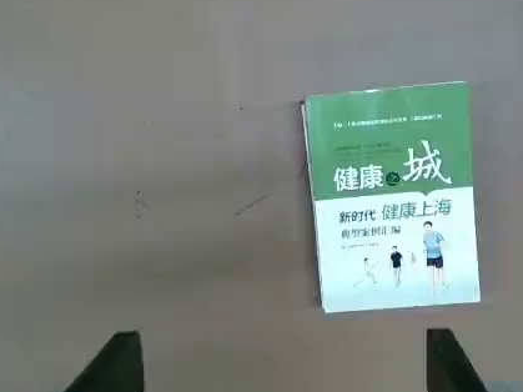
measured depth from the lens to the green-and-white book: 521mm
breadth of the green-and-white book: 175mm
